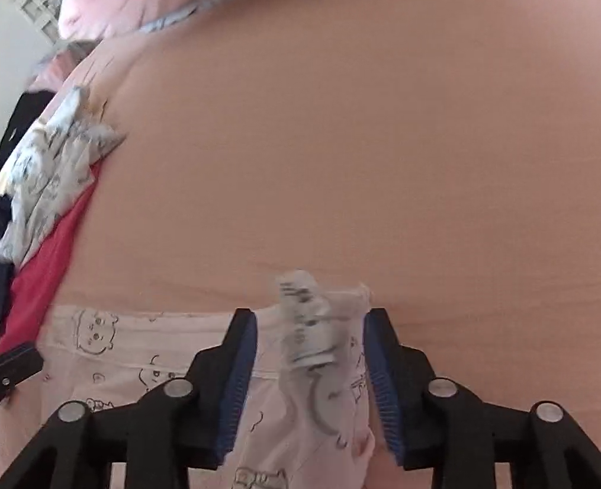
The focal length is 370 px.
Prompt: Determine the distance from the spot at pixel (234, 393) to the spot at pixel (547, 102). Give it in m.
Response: Around 0.219 m.

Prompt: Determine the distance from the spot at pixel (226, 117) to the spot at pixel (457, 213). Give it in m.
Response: Around 0.219 m.

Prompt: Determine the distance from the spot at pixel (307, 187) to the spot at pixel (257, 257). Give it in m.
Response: Around 0.052 m.

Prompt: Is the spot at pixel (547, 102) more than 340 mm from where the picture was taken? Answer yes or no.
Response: no

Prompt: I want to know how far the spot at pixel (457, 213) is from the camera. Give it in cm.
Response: It's 16.6 cm away.

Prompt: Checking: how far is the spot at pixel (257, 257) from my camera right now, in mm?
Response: The camera is 206 mm from the spot at pixel (257, 257).

